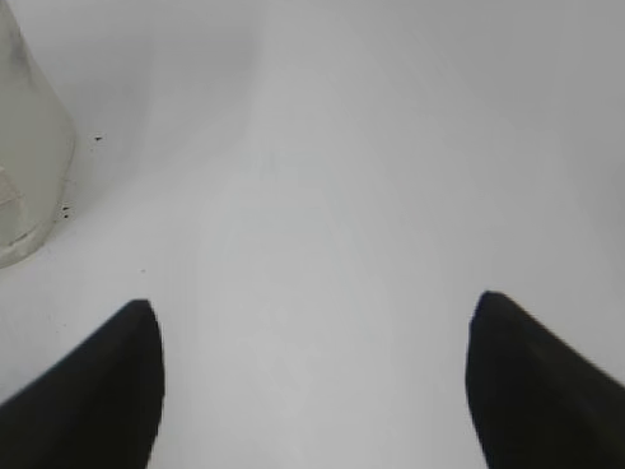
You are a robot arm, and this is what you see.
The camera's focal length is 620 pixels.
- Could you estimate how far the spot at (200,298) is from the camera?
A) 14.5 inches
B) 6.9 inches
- A) 14.5 inches
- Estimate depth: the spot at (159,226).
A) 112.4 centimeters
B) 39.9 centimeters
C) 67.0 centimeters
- B) 39.9 centimeters
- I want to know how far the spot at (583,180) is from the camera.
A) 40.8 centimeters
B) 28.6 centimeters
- A) 40.8 centimeters
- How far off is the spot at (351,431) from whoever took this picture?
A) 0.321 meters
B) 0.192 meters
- A) 0.321 meters
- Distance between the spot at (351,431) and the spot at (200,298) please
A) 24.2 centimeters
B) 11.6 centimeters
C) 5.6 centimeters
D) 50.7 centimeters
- B) 11.6 centimeters
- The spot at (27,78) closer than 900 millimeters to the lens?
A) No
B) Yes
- B) Yes
